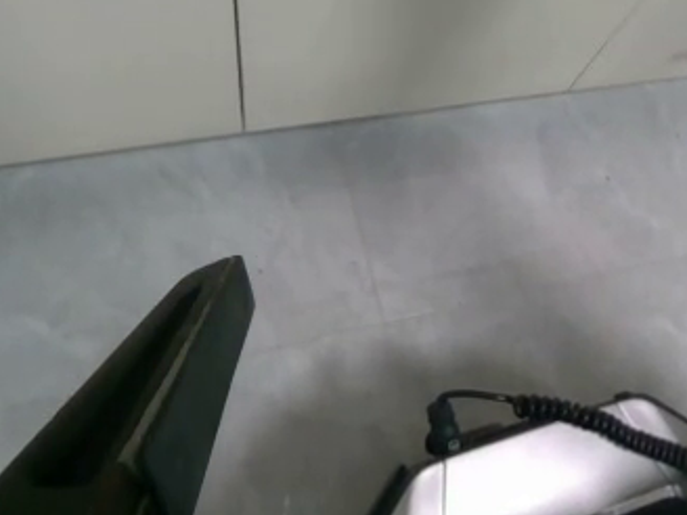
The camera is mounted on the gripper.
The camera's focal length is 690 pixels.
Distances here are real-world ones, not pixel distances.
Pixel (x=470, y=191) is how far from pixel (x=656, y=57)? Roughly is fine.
28 cm.
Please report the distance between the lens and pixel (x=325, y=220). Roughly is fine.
85 cm.
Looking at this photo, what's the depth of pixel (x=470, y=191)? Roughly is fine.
88 cm.
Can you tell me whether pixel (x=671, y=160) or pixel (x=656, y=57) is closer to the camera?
Pixel (x=656, y=57).
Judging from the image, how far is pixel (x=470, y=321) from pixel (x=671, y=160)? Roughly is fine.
39 cm.
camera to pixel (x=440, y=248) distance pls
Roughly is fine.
85 cm.
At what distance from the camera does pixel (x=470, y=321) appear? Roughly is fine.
83 cm.
